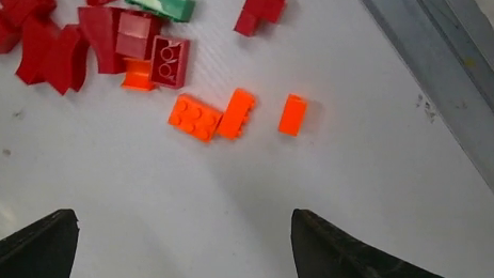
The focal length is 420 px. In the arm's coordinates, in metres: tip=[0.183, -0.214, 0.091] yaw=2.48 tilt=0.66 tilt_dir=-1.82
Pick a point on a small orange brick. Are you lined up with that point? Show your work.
Small orange brick: pixel (192, 117)
Going straight down, the gripper lands at: (230, 163)
Error right in the image ≈ -0.017 m
Error up in the image ≈ 0.025 m
Image right, in the arm's axes = (cos(yaw), sin(yaw)) = (cos(2.48), sin(2.48)) = (-0.789, 0.614)
Image up, in the arm's axes = (-sin(yaw), cos(yaw)) = (-0.614, -0.789)
Move = error right × image right + error up × image up = -0.017 × (-0.789, 0.614) + 0.025 × (-0.614, -0.789) = (-0.002, -0.030) m
Target = tip + move = (0.183, -0.214) + (-0.002, -0.030) = (0.181, -0.244) m
Distance to move = √((-0.002)² + (-0.030)²) = 0.030 m
Lined up (within 0.02 m)? 0.030 ≥ 0.02, so no
